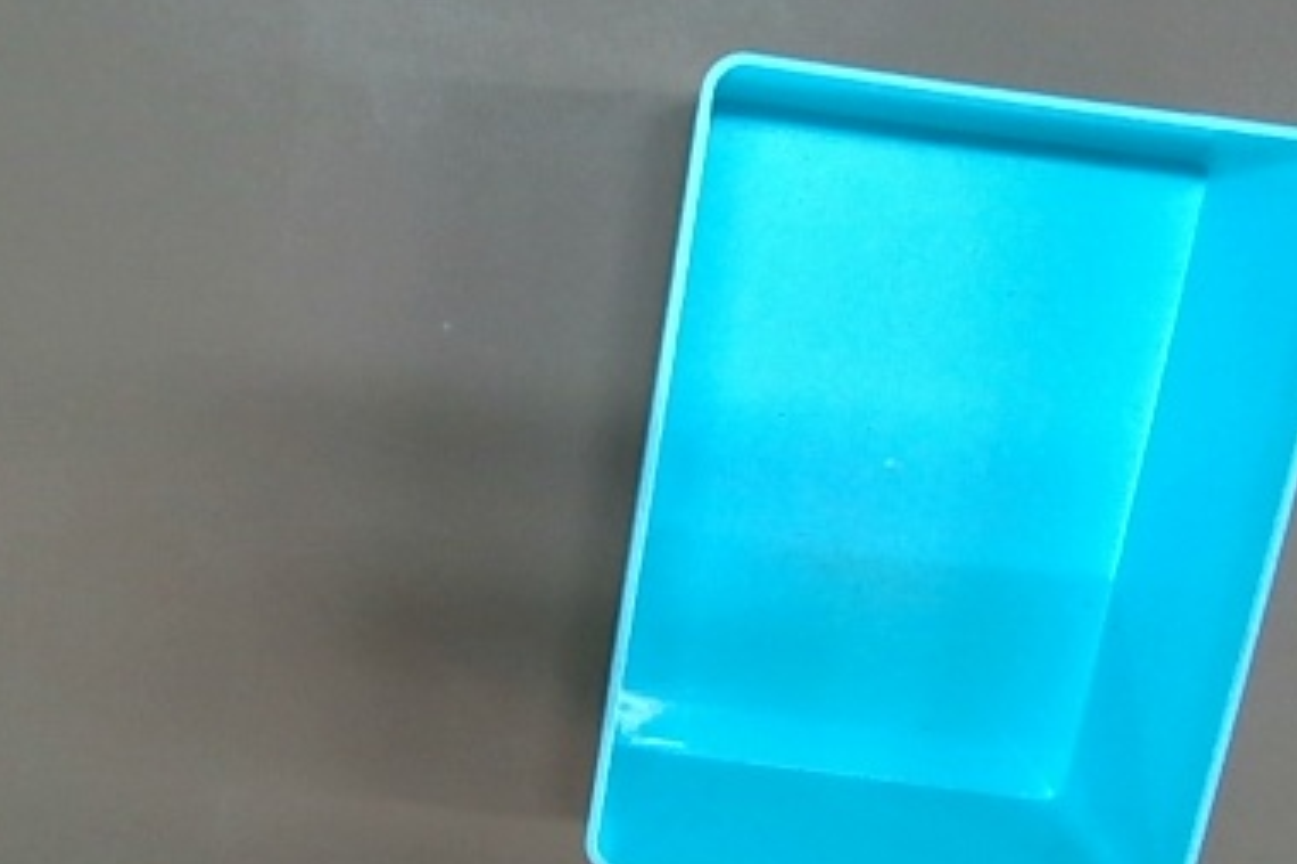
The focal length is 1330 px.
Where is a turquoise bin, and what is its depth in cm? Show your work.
Position in the image: (994, 360)
Edges: (648, 454), (1279, 550)
Size in the image = √((1279 − 648)² + (550 − 454)²) = 638 px
True size ≈ 25.2 cm
Distance = focal length × true size / size in the image = 1330 × 25.2 / 638 = 52.5 cm
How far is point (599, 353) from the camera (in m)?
0.585
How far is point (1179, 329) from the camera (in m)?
0.572
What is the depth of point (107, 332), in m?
0.589
